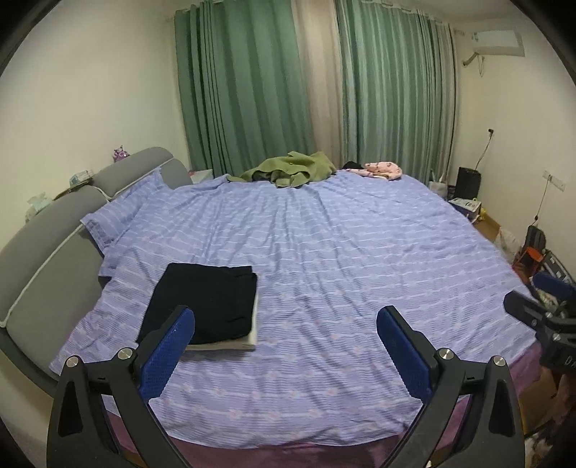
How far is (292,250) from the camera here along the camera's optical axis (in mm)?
815

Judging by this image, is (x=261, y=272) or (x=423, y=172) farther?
(x=423, y=172)

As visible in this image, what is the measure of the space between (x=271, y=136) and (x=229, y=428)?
2428 millimetres

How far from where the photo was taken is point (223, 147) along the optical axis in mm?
2214

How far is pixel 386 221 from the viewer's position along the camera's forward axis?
0.942 meters

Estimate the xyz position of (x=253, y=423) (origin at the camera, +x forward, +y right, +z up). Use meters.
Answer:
(0.348, -0.066, -0.373)

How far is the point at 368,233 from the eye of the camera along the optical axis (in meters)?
0.870

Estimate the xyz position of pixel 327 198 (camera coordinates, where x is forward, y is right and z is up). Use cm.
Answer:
(115.0, 22.4, 25.0)

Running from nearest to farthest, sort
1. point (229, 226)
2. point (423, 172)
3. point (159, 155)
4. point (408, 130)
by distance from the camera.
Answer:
point (229, 226)
point (159, 155)
point (408, 130)
point (423, 172)

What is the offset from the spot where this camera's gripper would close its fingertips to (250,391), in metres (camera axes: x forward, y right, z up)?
(0.283, -0.077, -0.294)

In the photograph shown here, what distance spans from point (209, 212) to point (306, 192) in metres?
0.570

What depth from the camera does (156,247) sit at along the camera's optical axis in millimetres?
759

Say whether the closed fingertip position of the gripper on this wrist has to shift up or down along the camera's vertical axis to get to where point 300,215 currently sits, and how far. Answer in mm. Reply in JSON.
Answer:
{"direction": "up", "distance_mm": 172}

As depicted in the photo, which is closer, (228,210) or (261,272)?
(261,272)

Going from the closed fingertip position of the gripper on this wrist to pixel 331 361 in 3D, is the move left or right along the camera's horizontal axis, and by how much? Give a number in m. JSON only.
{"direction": "right", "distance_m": 0.108}

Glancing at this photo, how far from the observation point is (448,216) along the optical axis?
3.293ft

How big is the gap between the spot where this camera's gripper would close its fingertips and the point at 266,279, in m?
0.586

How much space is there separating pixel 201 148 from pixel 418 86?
8.716ft

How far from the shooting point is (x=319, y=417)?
1.159 ft

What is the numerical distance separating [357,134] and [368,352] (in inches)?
91.64

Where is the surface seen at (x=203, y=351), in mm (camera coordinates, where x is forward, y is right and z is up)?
(505, -214, -280)

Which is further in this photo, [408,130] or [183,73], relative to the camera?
[408,130]

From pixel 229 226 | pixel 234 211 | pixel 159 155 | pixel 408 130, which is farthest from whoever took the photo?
pixel 408 130

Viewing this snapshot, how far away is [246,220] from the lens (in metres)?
1.030

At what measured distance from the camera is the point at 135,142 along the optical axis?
137.4 centimetres

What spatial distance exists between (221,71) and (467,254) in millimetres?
2559

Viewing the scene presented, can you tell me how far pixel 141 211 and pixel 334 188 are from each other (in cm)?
111.2
